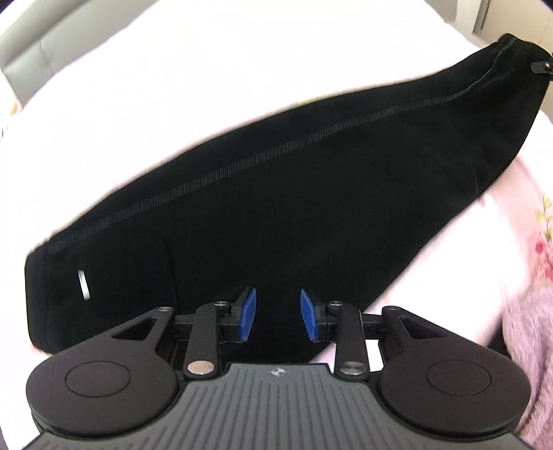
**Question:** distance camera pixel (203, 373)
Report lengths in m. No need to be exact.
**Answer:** about 0.06 m

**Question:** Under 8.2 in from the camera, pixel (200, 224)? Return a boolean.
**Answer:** false

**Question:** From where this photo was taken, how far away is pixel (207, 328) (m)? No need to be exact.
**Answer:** about 0.08 m

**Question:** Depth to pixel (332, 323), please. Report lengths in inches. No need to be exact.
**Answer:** about 4 in

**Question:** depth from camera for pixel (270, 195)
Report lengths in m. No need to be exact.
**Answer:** about 0.28 m

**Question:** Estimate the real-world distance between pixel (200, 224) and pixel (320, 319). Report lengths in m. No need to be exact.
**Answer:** about 0.21 m

